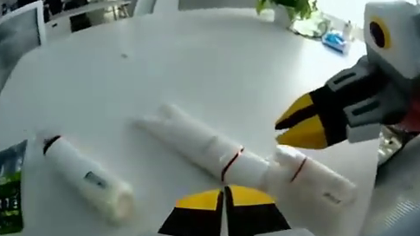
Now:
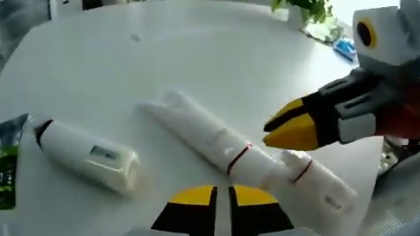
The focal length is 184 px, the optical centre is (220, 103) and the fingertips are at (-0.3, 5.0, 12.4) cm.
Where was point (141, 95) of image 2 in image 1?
[133, 111]
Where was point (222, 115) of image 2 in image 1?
[214, 124]
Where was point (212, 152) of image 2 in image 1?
[205, 160]
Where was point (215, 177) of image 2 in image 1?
[210, 184]
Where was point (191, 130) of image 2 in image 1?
[184, 141]
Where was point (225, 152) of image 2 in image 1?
[219, 159]
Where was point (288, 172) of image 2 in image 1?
[283, 172]
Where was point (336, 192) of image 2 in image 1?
[334, 187]
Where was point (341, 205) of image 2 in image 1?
[341, 199]
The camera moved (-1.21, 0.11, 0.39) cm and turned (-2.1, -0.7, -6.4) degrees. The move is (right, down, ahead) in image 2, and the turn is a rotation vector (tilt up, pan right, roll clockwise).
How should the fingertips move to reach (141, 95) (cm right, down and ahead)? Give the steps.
Same point in image 1: (133, 111)
Lens distortion: small
Corrected for the turn = (133, 111) rotated by (2.1, 0.7, 6.4) degrees = (136, 95)
Shift in x = 136 - 141 = -5 px, too small to triangulate
Depth by eye ~ 26.2 cm
Right of the camera ~ -12.0 cm
Down from the camera ~ -1.2 cm
From the fingertips = (right, down, depth) - fingertips = (-12.0, -1.2, 26.2) - (-0.3, 5.0, 12.4) = (-11.7, -6.2, 13.8) cm
Between the fingers? no
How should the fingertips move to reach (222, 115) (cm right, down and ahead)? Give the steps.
Same point in image 1: (214, 124)
Lens distortion: small
Corrected for the turn = (214, 124) rotated by (2.1, 0.7, 6.4) degrees = (214, 117)
Shift in x = 214 - 222 = -8 px, too small to triangulate
Depth by eye ~ 26.1 cm
Right of the camera = (x - centre x) * depth / focal length = (222 - 220) * 26.1 / 184 = 0.3 cm
Down from the camera = (y - centre y) * depth / focal length = (115 - 103) * 26.1 / 184 = 1.7 cm
From the fingertips = (right, down, depth) - fingertips = (0.3, 1.7, 26.1) - (-0.3, 5.0, 12.4) = (0.6, -3.3, 13.7) cm
Between the fingers? no
